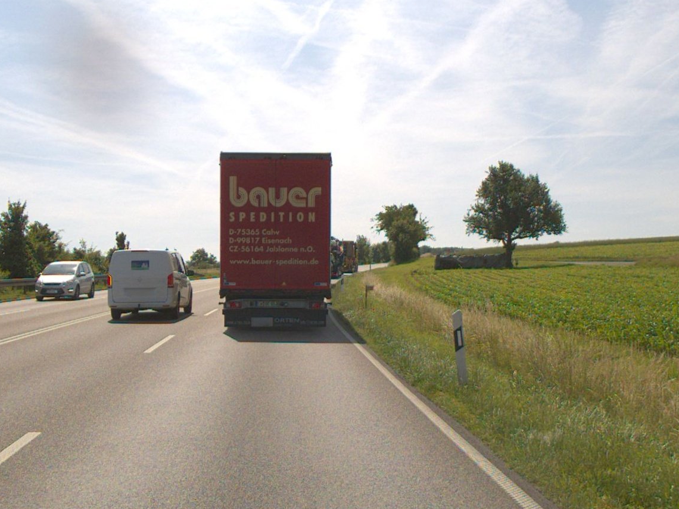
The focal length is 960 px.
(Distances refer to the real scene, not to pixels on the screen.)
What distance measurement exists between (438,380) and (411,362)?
179 centimetres

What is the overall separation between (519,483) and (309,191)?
49.5ft

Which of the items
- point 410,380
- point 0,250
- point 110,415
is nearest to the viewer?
point 110,415

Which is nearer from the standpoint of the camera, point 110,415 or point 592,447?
point 592,447

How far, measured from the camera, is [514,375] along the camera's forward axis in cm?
1259

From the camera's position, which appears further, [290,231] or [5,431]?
[290,231]

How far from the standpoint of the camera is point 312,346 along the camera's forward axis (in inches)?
722

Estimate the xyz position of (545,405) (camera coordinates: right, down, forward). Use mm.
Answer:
(2113, 1486, 10063)

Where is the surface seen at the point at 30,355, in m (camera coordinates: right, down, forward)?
(-5.18, 1.62, 15.79)

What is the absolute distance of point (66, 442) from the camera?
8187mm

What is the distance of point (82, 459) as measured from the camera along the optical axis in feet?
24.4

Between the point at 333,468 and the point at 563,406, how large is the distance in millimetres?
4037

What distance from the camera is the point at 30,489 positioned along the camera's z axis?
6467mm

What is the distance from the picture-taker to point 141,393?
37.3 ft

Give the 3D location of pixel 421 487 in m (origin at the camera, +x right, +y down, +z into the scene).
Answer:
(0.56, 1.52, 6.61)

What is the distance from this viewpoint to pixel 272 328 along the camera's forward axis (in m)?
22.3

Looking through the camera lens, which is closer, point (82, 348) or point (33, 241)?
point (82, 348)

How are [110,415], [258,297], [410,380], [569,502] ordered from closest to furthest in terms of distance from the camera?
[569,502] < [110,415] < [410,380] < [258,297]

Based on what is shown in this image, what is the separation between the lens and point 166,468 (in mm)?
7163

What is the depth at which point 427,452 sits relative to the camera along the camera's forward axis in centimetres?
799

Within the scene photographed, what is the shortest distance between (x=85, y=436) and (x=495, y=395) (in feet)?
14.7

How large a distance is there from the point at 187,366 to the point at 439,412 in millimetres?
5241

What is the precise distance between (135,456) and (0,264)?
158 ft
